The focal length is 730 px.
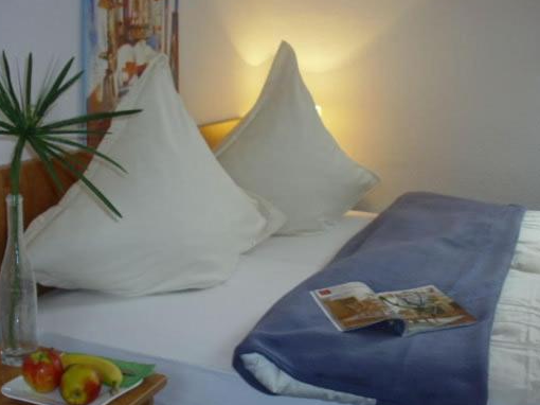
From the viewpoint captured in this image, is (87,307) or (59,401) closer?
(59,401)

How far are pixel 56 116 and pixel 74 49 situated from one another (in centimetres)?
22

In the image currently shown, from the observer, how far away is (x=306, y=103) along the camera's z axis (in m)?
2.95

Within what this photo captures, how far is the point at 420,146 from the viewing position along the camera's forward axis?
3886 millimetres

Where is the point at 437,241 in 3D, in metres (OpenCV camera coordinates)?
(0.55, 0.13, 2.37)

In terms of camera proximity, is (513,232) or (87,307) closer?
(87,307)

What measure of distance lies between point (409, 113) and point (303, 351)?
249 cm

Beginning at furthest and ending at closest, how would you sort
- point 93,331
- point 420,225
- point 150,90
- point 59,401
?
point 420,225 → point 150,90 → point 93,331 → point 59,401

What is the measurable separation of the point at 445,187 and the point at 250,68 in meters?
1.22

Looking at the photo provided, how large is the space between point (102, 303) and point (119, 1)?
1.07 meters

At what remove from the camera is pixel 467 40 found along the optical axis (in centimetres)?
370

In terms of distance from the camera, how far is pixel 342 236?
8.92 feet

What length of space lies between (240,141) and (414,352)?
138 cm

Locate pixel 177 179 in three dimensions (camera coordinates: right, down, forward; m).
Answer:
(-0.27, -0.07, 2.13)

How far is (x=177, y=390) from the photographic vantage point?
1669 millimetres

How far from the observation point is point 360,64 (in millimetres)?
3914

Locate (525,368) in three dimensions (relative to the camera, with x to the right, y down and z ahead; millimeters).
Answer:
(541, 351, 1540)

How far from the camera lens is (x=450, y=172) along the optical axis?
12.7ft

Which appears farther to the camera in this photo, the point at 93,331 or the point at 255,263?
the point at 255,263

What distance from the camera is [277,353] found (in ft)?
5.21

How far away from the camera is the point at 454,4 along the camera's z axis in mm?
3693

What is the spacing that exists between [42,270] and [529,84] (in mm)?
2682

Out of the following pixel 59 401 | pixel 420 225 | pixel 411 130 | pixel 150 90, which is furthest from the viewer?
pixel 411 130
